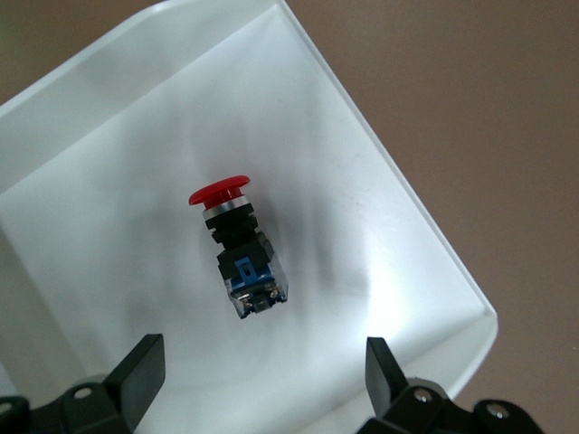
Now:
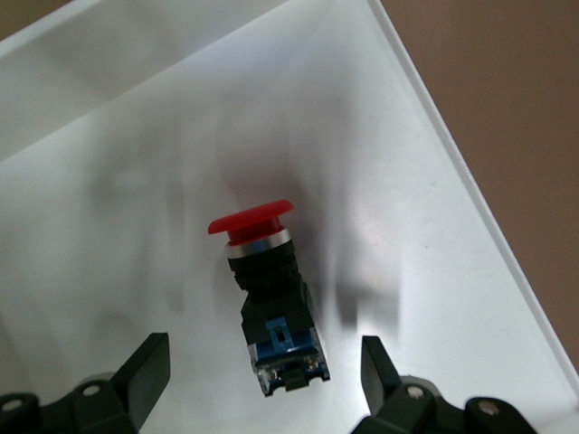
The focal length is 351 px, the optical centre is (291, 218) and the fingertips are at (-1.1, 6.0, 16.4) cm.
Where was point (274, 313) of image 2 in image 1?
[240, 255]
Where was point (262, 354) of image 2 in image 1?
[235, 286]
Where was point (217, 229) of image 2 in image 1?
[194, 199]
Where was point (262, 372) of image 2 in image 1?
[237, 300]
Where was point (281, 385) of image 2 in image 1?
[253, 311]
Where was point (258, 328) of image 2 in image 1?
[230, 267]
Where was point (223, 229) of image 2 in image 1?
[199, 199]
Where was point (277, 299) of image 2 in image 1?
[242, 245]
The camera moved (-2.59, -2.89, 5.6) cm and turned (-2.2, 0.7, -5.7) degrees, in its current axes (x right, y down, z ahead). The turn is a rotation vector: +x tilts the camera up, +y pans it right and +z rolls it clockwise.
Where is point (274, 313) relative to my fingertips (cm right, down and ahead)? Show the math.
Match in image 1: (240, 255)
Lens distortion: small
Without the rotation = (240, 255) rotated by (2.2, -0.7, 5.7) degrees = (233, 236)
Parallax in y = 236 - 313 = -77 px
Pixels from centre = 236 - 218 = 18 px
Depth = (focal length × move down - pixels from centre × move ahead) / parallax = (351 × (-2.89) - 18 × 5.6) / (-77) = (-1014.39 - 100.8) / (-77) = -1115.19 / (-77) = 14.5 cm
Right of the camera = (x - centre x) × depth / focal length = (274 - 291) × 14.5 / 351 = -0.7 cm
Down from the camera = (y - centre y) × depth / focal length = (313 - 218) × 14.5 / 351 = 3.9 cm
From the fingertips = (right, down, depth) - fingertips = (-0.7, 3.9, 14.5) - (-1.1, 6.0, 16.4) = (0.4, -2.1, -1.9) cm
Between the fingers? no
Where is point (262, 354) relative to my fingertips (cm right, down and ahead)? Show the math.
Match in image 1: (235, 286)
Lens distortion: small
Without the rotation = (235, 286) rotated by (2.2, -0.7, 5.7) degrees = (225, 266)
Parallax in y = 266 - 354 = -88 px
Pixels from centre = 266 - 218 = 48 px
Depth = (focal length × move down - pixels from centre × move ahead) / parallax = (351 × (-2.89) - 48 × 5.6) / (-88) = (-1014.39 - 268.8) / (-88) = -1283.19 / (-88) = 14.6 cm
Right of the camera = (x - centre x) × depth / focal length = (262 - 291) × 14.6 / 351 = -1.2 cm
Down from the camera = (y - centre y) × depth / focal length = (354 - 218) × 14.6 / 351 = 5.7 cm
From the fingertips = (right, down, depth) - fingertips = (-1.2, 5.7, 14.6) - (-1.1, 6.0, 16.4) = (-0.1, -0.3, -1.8) cm
Between the fingers? yes
